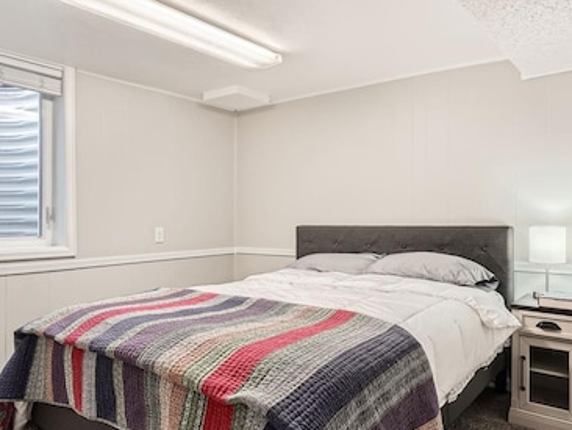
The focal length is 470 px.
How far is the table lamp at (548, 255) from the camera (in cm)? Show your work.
Opposite edges: (547, 225), (547, 291)
Physical size ≈ 38.8 cm
Size in the image = 291 - 225 = 66 px
Distance from the camera = focal length × physical size / size in the image = 470 × 38.8 / 66 = 276.3 cm
